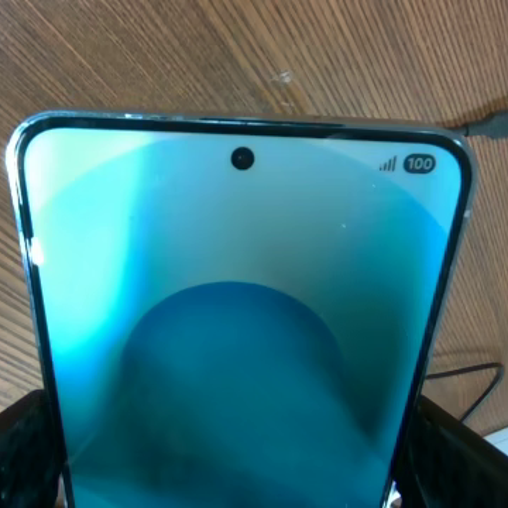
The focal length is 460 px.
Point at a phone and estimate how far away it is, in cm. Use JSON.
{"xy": [240, 240], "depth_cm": 7.3}
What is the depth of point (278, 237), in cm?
7.2
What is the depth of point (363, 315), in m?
0.078
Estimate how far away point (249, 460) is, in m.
0.091
